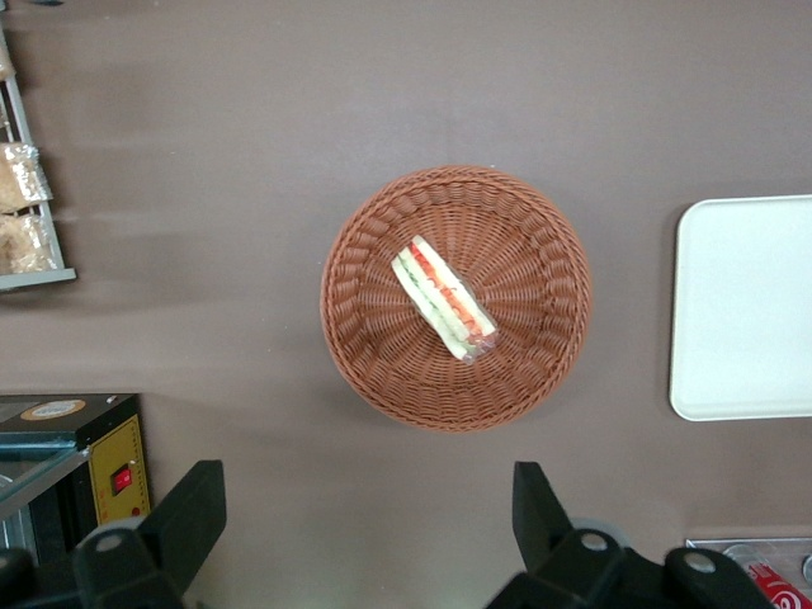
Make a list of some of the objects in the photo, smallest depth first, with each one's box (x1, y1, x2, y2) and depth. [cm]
1. wrapped sandwich: [392, 236, 497, 363]; 48.8 cm
2. packaged bread: [0, 214, 57, 274]; 54.1 cm
3. brown wicker basket: [321, 166, 591, 431]; 56.2 cm
4. white tray: [671, 195, 812, 421]; 58.3 cm

